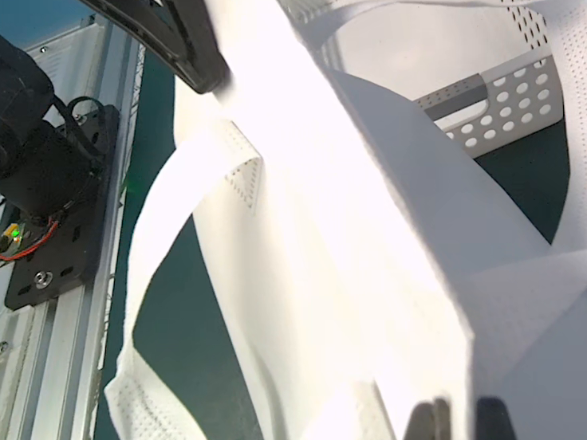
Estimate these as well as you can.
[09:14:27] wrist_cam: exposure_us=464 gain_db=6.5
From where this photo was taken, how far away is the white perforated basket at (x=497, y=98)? 33.1 cm
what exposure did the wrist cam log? The wrist cam logged an exposure of 464 µs.
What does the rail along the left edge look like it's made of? It looks like silver aluminium extrusion.
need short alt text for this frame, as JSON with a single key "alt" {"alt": "Close wrist-camera view of a white fabric bag with straps on a dark green surface, with a perforated white basket behind it"}
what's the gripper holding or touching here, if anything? possibly the white bag, contact isn't clear
